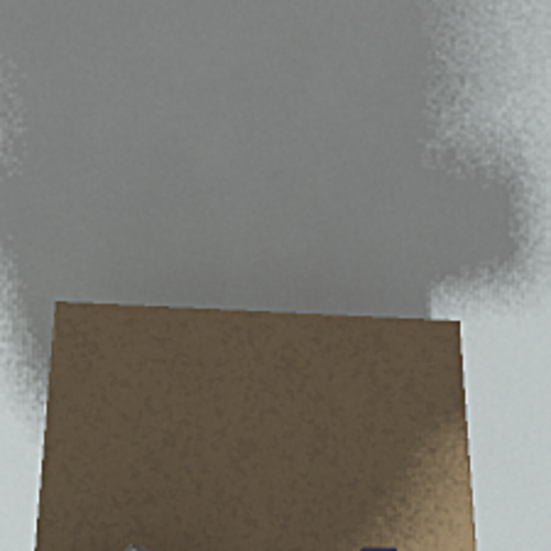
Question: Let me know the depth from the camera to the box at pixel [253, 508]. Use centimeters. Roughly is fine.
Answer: 16cm

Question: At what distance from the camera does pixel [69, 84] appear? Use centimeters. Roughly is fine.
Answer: 22cm

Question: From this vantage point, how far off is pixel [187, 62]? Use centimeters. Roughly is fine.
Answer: 23cm

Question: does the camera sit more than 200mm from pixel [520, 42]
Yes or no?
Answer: yes

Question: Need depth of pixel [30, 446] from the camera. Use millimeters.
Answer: 200mm

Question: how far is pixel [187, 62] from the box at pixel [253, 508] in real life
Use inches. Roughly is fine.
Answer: 5in

